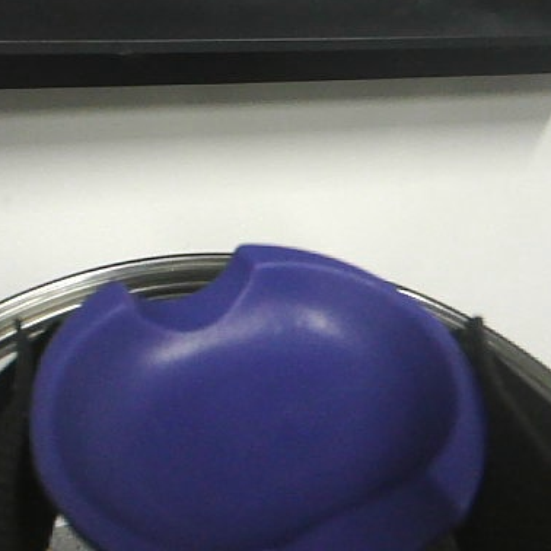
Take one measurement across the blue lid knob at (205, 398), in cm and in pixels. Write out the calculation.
Real size ~ 5.6 cm
Edges: (34, 398), (480, 398)
Apparent size = 480 - 34 = 446 px
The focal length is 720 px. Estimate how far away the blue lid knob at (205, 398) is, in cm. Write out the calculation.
Distance = focal length * real size / apparent size = 720 * 5.6 / 446 = 9.0 cm
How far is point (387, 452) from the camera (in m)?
0.093
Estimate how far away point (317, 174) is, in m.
0.447
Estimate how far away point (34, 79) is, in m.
0.318
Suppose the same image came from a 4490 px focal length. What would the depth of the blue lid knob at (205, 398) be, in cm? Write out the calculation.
Distance = focal length * real size / apparent size = 4490 * 5.6 / 446 = 56.4 cm
